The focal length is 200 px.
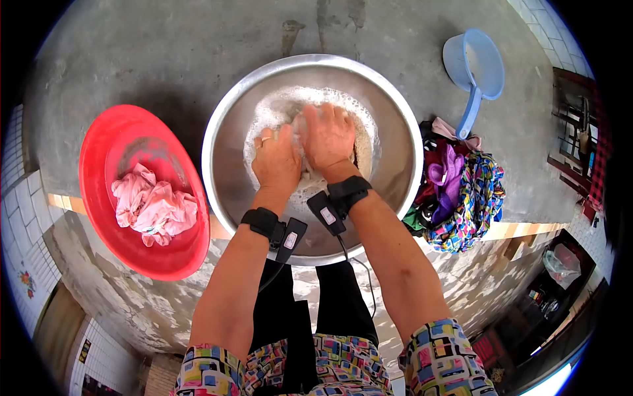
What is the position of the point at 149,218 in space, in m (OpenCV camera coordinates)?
(-0.322, 0.032, 0.312)

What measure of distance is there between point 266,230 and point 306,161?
0.429ft

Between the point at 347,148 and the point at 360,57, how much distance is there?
0.18 metres

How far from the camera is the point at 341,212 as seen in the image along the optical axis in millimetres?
298

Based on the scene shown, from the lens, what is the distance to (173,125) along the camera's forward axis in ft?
1.03

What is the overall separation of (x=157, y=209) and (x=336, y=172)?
13.67 inches

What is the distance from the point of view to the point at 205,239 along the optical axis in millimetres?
310

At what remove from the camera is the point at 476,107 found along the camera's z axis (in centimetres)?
25.1

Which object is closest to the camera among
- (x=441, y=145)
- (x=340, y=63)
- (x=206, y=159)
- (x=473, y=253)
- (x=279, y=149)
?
(x=340, y=63)

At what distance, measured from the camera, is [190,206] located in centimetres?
36.1

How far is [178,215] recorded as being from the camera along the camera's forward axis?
353mm

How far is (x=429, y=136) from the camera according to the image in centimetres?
34.4

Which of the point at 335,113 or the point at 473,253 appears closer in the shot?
the point at 335,113

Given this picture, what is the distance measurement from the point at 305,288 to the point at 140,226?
1041 mm

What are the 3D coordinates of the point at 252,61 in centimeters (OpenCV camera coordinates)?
(-10.1, -25.1, 28.4)

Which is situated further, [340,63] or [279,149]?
[279,149]

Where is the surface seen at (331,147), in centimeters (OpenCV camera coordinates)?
(3.4, -8.5, 30.4)

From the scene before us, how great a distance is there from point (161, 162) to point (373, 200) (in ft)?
1.28

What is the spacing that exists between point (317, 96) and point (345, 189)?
16.4 cm

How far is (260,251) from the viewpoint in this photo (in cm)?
26.1

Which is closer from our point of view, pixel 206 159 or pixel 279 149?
pixel 206 159

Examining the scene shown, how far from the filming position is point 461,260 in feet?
4.21

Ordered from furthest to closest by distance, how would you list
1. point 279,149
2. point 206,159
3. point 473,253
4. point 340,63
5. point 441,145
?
point 473,253, point 441,145, point 279,149, point 206,159, point 340,63
